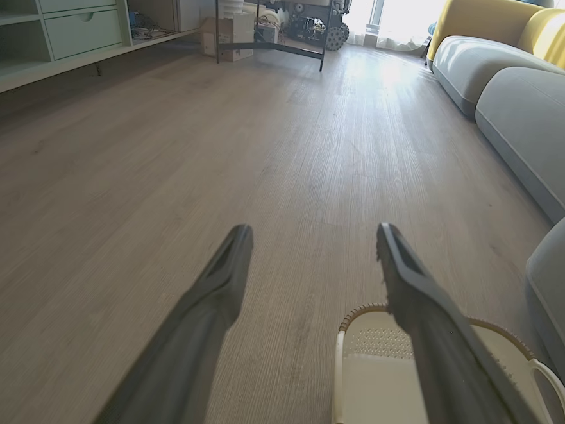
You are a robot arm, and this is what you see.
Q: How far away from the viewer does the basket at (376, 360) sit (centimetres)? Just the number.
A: 50.4
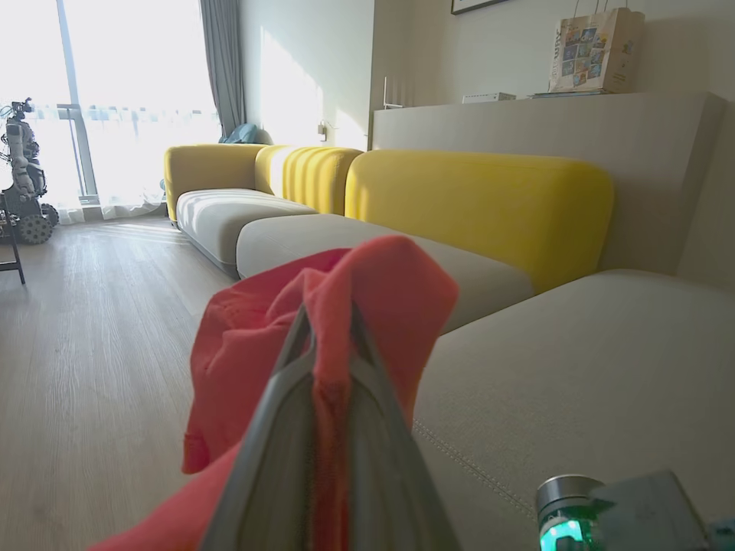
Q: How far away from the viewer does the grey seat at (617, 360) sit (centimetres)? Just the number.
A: 66.2
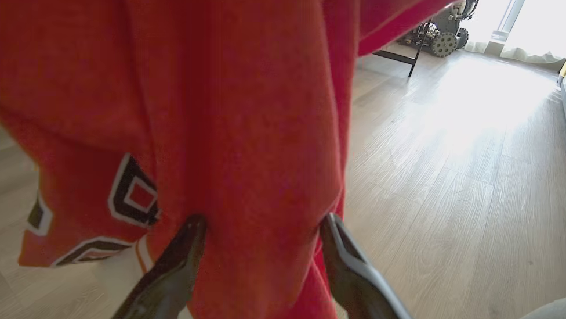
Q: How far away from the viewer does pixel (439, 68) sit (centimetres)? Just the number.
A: 259.0
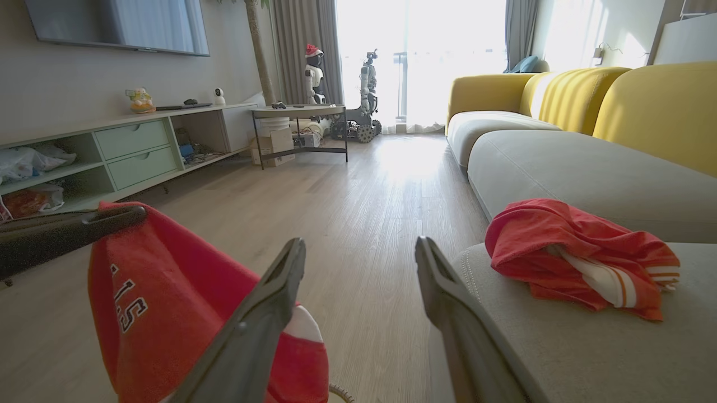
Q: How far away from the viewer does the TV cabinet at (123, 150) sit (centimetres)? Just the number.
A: 146.6
